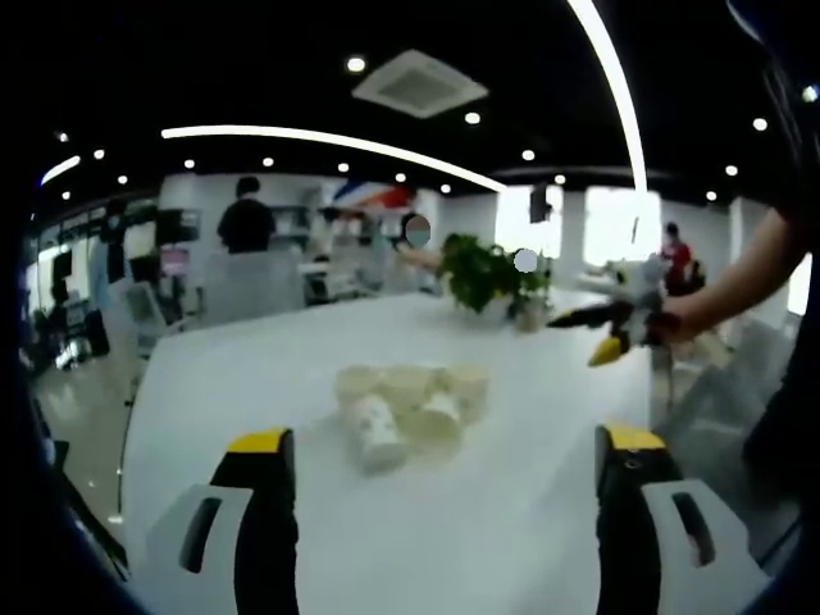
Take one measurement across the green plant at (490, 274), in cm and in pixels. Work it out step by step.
Physical size ≈ 22.0 cm
Endpoints: (471, 310), (503, 251)
Apparent size = sqrt((503 - 471)^2 + (310 - 251)^2) = 67 px
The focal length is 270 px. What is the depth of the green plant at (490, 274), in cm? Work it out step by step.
Distance from the camera = focal length * physical size / apparent size = 270 * 22.0 / 67 = 88.7 cm
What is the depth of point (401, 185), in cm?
530.0
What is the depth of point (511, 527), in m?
0.216
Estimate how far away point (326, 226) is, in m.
4.276
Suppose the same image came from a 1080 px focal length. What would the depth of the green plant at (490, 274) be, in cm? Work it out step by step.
Distance from the camera = focal length * physical size / apparent size = 1080 * 22.0 / 67 = 354.6 cm
